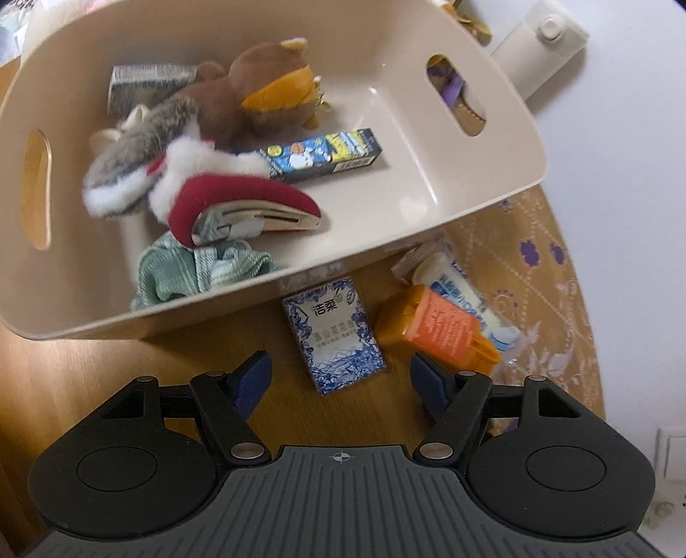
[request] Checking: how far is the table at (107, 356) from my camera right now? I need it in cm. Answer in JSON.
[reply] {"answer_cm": 16.9}
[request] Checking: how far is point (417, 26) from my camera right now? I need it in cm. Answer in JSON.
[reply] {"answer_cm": 19.8}
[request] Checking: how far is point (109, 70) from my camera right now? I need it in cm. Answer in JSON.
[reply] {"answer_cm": 14.1}
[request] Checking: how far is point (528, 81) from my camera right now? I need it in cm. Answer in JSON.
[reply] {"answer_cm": 25.0}
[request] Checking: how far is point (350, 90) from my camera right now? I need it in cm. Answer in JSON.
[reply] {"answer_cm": 26.5}
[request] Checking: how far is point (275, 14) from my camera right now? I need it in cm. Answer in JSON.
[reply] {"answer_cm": 17.2}
